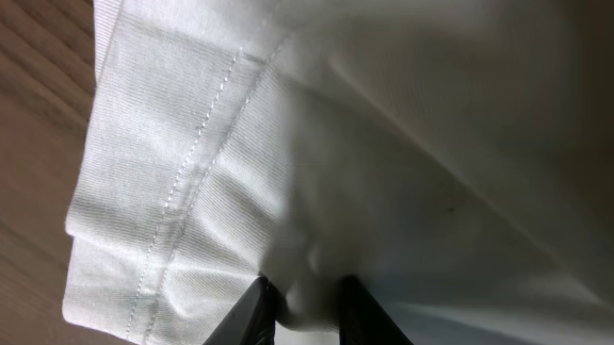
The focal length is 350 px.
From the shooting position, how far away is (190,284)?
108 mm

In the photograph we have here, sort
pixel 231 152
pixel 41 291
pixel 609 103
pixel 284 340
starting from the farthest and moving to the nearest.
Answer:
pixel 41 291, pixel 284 340, pixel 231 152, pixel 609 103

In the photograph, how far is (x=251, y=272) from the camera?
101 mm

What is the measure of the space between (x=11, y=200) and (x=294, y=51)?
0.107m

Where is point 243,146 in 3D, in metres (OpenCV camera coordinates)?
(-0.016, -0.006, 0.086)

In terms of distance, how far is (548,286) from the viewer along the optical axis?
9.3cm

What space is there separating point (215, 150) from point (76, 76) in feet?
0.123

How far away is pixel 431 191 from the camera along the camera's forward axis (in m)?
0.086

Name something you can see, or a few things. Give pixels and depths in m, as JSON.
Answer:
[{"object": "garment", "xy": [383, 138], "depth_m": 0.082}]

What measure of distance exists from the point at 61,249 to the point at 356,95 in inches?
4.48

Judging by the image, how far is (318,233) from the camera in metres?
0.094

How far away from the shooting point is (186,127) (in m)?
0.086

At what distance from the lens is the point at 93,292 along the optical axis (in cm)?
12.0

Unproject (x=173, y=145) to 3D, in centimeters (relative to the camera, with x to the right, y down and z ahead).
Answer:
(-3.5, -0.7, 8.9)

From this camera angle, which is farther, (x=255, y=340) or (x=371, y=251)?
(x=371, y=251)

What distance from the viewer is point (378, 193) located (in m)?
0.089

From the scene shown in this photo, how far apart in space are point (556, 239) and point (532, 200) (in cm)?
1.3

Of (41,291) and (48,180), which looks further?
(41,291)
